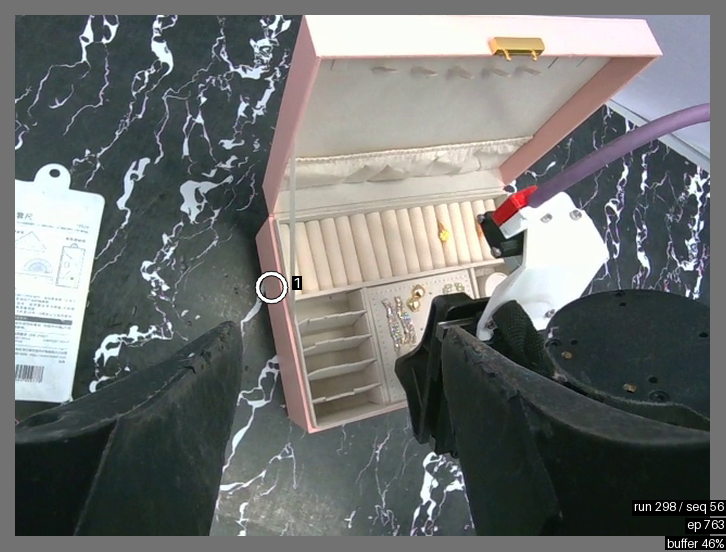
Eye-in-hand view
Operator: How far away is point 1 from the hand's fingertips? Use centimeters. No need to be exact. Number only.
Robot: 26
